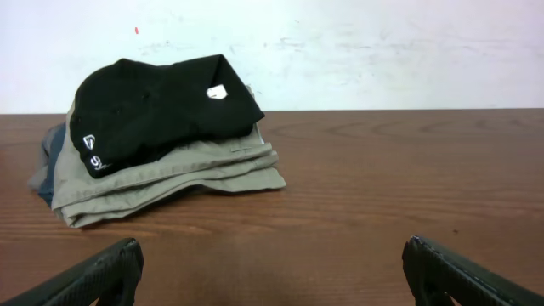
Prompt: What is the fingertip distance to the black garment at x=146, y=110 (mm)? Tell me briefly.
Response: About 295 millimetres from the black garment at x=146, y=110.

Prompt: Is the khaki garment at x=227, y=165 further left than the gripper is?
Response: Yep.

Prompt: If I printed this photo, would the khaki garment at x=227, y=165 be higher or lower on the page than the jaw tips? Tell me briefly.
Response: In the photo, the khaki garment at x=227, y=165 appears higher than the jaw tips.

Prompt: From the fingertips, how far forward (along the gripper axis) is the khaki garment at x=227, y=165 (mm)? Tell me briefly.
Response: Something like 243 millimetres.

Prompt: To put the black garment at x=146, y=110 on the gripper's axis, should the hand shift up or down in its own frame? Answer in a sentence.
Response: Shift down.

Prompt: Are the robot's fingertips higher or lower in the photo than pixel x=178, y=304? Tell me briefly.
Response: The robot's fingertips are higher in the photo.

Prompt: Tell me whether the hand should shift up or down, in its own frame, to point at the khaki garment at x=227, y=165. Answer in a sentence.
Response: Move the gripper down.

